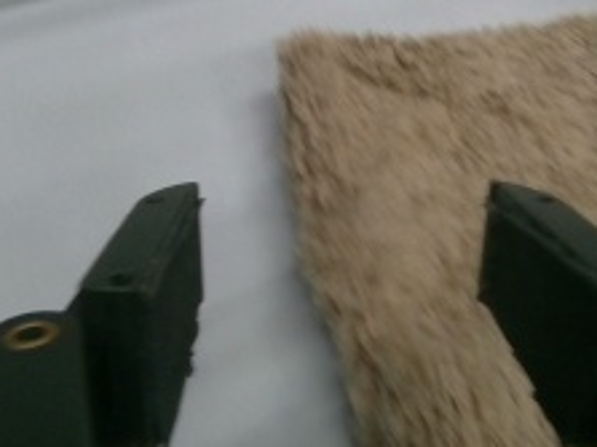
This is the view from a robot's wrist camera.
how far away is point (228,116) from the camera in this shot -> 17.0 cm.
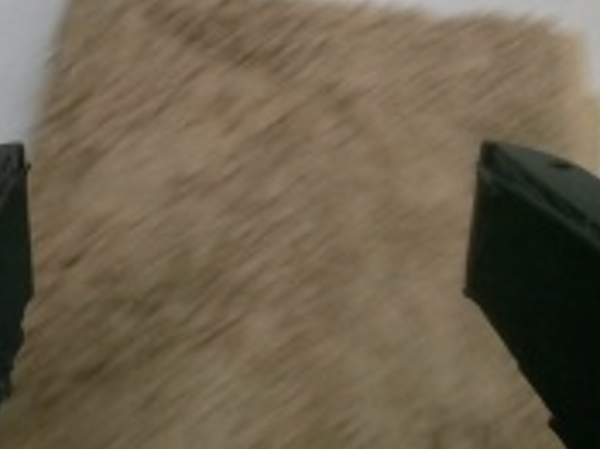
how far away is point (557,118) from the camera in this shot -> 19.8 cm.
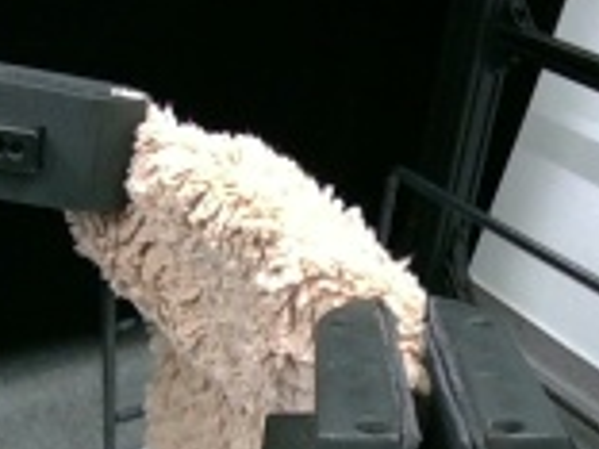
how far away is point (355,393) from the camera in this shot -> 8.4 cm.
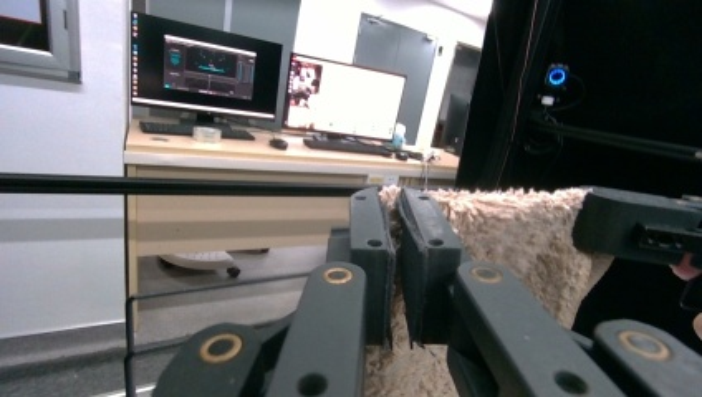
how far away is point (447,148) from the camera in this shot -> 251.8 cm.
